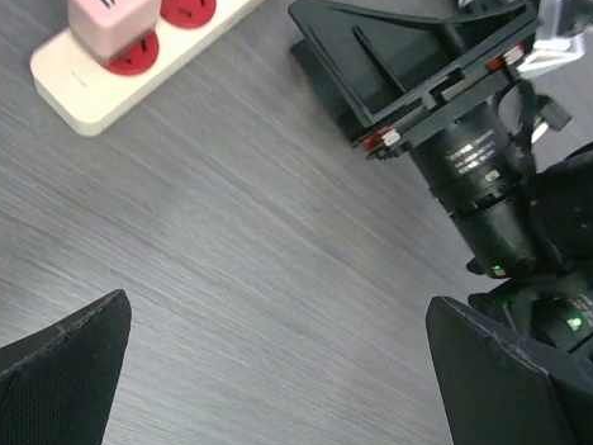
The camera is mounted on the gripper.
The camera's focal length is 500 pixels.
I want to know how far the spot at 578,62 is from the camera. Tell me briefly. The spot at 578,62 appears at a camera distance of 52.7 cm.
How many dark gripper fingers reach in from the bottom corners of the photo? Two
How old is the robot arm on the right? Can't tell from the photo
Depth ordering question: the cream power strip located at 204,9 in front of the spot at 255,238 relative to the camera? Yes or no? Yes
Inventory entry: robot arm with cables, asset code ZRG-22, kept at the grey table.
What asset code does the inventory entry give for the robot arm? The asset code given for the robot arm is ZRG-22.
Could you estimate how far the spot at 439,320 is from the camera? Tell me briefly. Along the camera's viewing axis, the spot at 439,320 is 13.8 cm out.
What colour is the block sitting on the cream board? The block is pink.
